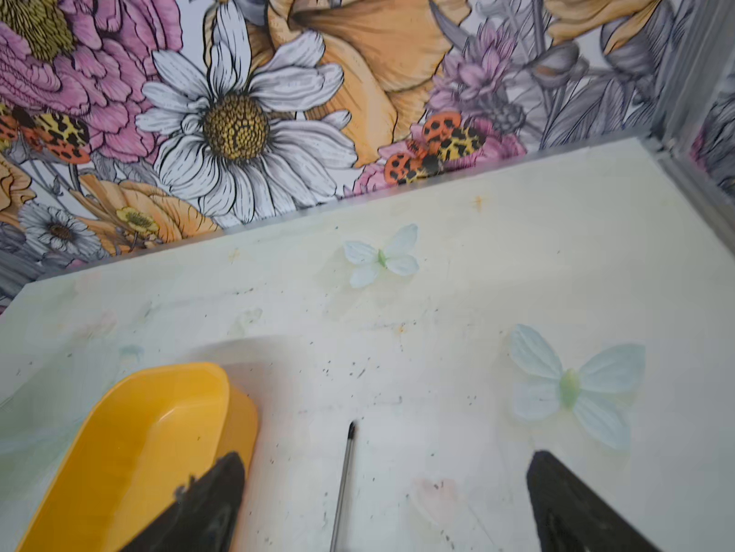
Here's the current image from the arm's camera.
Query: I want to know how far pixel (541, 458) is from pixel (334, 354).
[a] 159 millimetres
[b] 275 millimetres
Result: b
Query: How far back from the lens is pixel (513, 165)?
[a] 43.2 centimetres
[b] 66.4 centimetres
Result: a
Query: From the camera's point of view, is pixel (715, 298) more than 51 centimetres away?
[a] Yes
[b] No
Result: b
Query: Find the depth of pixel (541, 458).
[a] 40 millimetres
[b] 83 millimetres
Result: b
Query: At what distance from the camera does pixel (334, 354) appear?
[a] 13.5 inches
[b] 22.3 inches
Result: a
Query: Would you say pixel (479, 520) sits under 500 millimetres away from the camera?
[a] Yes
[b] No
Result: a
